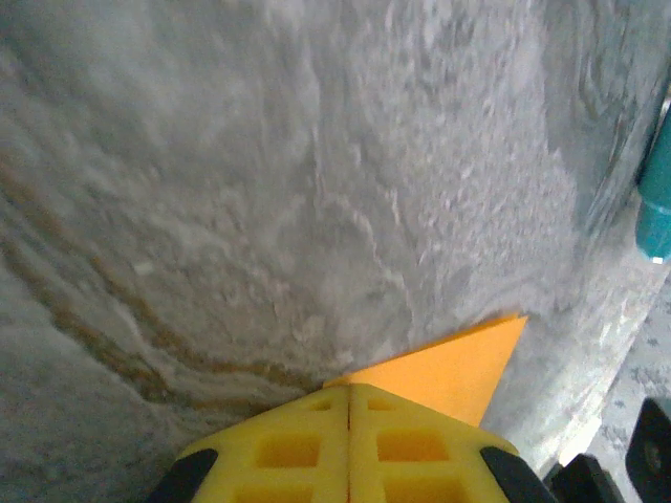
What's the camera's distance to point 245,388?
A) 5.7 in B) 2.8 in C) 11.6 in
B
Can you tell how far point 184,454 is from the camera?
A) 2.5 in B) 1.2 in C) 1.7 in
A
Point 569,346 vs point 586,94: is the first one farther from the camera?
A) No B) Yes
B
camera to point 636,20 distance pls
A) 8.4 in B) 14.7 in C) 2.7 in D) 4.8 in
D
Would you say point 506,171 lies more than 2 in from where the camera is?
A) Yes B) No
A
